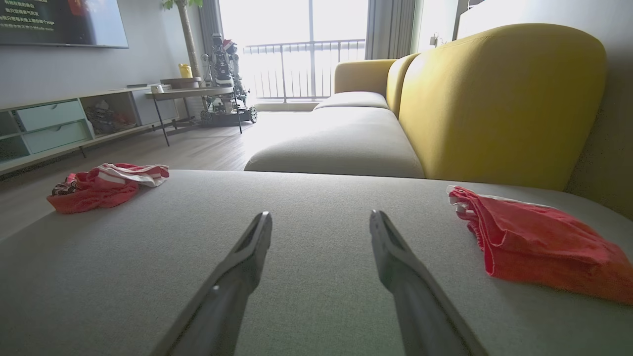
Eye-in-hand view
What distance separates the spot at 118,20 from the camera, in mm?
About 2218 mm.

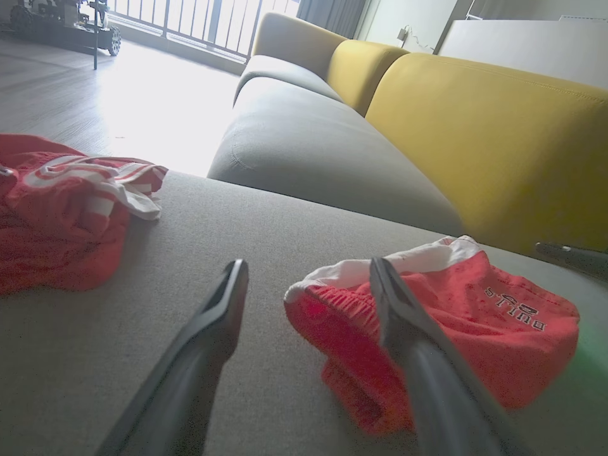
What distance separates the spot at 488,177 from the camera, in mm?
About 677 mm.

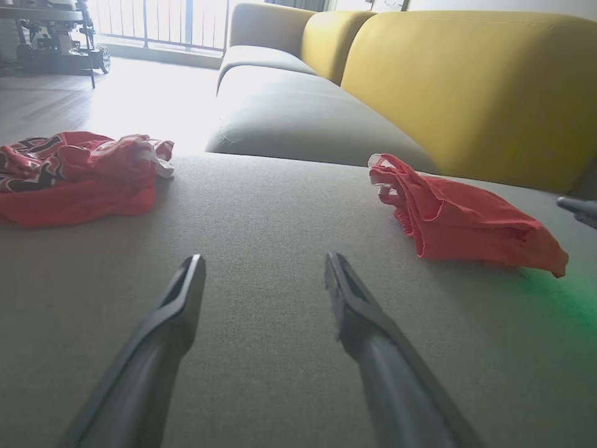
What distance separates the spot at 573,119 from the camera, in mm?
About 656 mm.

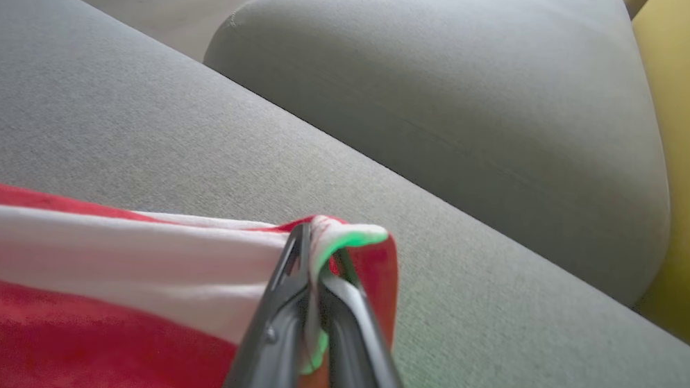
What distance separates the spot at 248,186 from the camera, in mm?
About 194 mm.

